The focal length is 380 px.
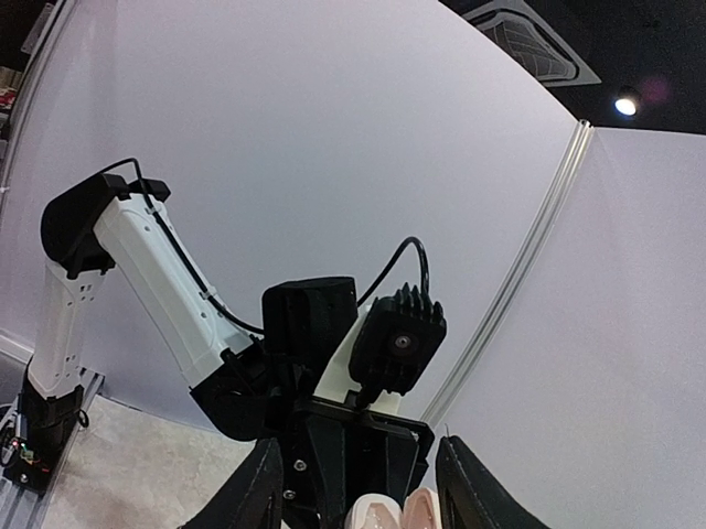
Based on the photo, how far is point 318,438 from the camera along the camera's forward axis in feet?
0.550

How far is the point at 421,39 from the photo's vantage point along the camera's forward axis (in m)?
0.589

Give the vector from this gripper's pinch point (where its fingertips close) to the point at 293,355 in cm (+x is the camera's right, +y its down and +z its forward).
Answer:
(-4.5, 1.4, 17.4)

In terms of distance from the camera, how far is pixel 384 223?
0.678 m

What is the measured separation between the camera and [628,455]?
16.64 inches

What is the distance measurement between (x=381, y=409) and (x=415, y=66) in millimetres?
594

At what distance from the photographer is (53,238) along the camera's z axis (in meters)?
0.294

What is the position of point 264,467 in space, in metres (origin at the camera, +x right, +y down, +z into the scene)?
(-0.021, 0.047, 0.076)

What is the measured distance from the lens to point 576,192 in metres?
0.718

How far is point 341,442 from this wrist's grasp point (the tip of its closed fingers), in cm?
8.5

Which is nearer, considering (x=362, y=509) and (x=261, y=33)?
(x=362, y=509)

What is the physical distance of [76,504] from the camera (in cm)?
34.8

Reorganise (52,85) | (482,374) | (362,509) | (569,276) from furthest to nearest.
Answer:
(482,374) → (569,276) → (52,85) → (362,509)

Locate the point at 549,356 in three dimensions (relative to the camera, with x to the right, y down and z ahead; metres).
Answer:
(0.376, 0.179, 0.644)

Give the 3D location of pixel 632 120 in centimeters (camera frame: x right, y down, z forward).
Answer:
(220.1, -113.1, 226.6)

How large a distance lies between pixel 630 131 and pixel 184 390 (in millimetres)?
1063

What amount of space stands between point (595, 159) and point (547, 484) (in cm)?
66.8

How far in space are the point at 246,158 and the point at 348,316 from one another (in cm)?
41.1

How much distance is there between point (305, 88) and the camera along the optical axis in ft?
1.860

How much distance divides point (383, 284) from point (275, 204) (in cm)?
25.3

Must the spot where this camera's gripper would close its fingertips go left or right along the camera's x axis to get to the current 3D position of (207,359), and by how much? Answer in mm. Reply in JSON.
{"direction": "left", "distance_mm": 117}

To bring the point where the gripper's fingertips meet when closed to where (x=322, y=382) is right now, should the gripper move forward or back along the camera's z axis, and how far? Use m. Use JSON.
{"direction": "forward", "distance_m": 0.117}

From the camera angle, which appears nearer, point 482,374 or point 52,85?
point 52,85

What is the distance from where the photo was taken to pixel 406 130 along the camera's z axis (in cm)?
63.5

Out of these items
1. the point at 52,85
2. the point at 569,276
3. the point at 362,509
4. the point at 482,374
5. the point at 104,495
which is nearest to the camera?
the point at 362,509

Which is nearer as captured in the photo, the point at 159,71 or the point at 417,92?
the point at 159,71

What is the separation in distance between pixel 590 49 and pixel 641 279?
2509 millimetres
